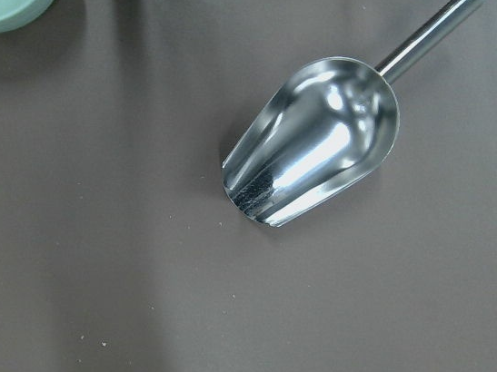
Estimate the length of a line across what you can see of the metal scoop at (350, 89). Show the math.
Actual span ~ 8.1 cm
Edges: (321, 60), (395, 134)
Span in the image = sqrt((395 - 321)**2 + (134 - 60)**2) = 105 px
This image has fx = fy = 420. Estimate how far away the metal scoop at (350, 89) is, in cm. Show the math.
Depth = focal length * actual span / span in the image = 420 * 8.1 / 105 = 32.4 cm
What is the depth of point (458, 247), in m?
0.36
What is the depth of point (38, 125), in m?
0.36
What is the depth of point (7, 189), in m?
0.36
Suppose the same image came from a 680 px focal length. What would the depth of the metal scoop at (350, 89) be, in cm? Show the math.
Depth = focal length * actual span / span in the image = 680 * 8.1 / 105 = 52.5 cm
